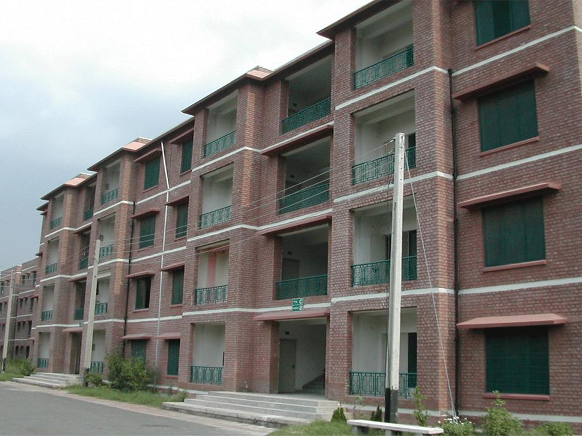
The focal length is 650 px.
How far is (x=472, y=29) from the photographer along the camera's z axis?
61.1 ft

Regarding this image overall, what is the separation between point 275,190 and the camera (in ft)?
82.3

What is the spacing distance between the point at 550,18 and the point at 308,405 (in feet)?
41.5

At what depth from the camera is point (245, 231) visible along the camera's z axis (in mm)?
25222

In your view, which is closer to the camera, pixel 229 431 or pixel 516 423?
pixel 516 423

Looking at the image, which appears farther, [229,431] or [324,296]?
[324,296]

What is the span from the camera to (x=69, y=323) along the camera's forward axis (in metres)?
41.4

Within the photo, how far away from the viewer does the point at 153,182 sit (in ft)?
115

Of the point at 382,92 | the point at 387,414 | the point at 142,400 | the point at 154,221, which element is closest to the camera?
the point at 387,414

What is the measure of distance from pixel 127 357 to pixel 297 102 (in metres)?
15.5

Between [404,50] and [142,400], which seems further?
[142,400]

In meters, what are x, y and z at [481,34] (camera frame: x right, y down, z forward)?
(5.36, -5.17, 18.37)

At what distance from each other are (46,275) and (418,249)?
33599mm

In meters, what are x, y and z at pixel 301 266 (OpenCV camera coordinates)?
(0.43, 1.99, 26.89)

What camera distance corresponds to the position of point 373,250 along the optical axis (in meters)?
21.1

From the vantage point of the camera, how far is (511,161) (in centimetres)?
1672

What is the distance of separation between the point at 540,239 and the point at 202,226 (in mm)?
15508

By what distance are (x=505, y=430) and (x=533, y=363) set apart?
5.78 feet

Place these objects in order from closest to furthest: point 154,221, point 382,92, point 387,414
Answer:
point 387,414
point 382,92
point 154,221

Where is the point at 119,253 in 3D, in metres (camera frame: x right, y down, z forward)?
(-9.25, 1.90, 35.33)

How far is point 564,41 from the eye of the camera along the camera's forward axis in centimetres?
1607

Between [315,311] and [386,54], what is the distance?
8.95m

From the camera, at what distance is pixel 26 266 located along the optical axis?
64.5 meters
